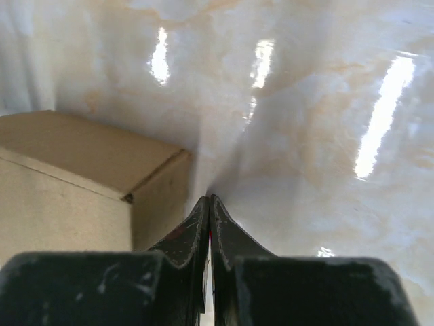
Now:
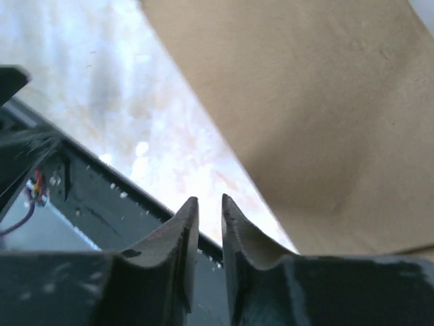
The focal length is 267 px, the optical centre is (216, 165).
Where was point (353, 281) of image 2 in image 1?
on the gripper
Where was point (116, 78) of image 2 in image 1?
out of view
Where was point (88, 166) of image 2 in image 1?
out of view
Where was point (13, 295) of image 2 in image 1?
on the gripper
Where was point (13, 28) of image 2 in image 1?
out of view
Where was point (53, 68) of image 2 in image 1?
out of view
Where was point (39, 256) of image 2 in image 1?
on the gripper
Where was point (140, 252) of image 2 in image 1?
on the gripper
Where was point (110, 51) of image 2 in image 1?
out of view
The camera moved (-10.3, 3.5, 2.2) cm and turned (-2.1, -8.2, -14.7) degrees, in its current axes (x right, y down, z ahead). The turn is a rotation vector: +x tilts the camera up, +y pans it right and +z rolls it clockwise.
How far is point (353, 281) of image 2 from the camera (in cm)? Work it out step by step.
In image 1: it moves with the camera, so can't triangulate
Estimated depth: about 3.2 cm
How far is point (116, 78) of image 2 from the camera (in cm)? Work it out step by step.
In image 1: out of view, so can't triangulate
Estimated depth: about 24.8 cm
